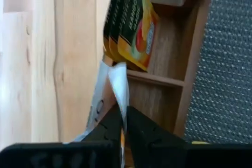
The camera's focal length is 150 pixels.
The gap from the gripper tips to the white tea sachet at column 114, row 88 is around 2.3 centimetres.
